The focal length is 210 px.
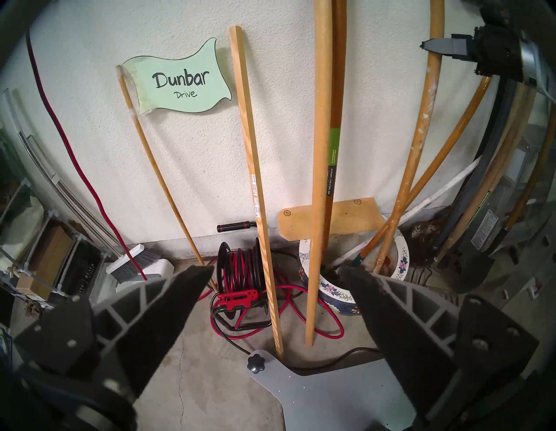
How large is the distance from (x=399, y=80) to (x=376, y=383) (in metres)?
0.91

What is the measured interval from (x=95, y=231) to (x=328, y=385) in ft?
3.53

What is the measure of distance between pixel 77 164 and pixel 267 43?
1.711ft

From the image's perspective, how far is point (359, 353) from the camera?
0.75 meters

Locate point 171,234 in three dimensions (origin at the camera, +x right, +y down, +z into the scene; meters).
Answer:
(-0.464, 0.080, 0.891)

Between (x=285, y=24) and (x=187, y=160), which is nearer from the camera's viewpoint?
(x=285, y=24)

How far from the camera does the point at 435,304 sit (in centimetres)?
6.7

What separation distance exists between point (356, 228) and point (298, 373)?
1.905 ft

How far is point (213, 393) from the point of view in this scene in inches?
28.08

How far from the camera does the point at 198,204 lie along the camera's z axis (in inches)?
29.65

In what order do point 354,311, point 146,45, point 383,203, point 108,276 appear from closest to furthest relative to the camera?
point 146,45, point 354,311, point 383,203, point 108,276

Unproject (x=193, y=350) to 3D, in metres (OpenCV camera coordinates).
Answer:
(-0.358, 0.570, 0.827)

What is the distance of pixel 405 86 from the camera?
0.48m

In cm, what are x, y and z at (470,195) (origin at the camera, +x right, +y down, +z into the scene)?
(62.4, -6.7, 58.9)

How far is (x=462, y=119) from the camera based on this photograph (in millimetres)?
436

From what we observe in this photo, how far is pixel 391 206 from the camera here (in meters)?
0.86

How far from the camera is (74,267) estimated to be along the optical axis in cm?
76.6

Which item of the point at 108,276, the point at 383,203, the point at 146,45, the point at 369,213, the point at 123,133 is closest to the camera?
the point at 146,45

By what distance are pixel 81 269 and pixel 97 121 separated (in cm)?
70.9

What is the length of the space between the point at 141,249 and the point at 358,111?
3.280ft

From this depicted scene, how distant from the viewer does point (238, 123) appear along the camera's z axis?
53.5 centimetres

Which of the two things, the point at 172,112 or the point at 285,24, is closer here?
the point at 285,24
